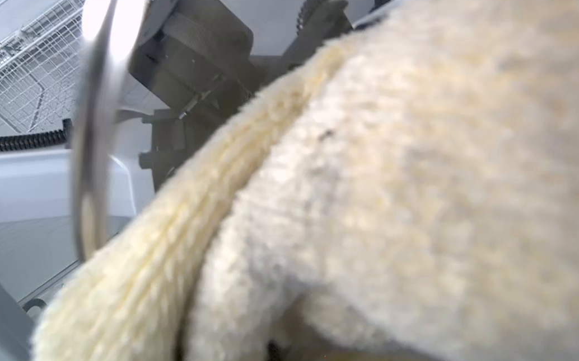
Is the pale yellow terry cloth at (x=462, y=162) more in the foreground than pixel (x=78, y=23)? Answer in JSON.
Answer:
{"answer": true}
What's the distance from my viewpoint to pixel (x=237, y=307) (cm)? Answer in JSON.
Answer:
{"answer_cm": 6.7}
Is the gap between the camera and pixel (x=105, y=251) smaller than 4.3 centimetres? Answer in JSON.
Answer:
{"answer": false}
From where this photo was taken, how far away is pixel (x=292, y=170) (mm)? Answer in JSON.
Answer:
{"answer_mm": 65}
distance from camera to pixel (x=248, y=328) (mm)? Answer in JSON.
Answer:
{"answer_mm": 68}
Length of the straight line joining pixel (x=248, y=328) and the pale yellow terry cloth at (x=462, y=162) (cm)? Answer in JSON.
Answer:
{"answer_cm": 4.1}
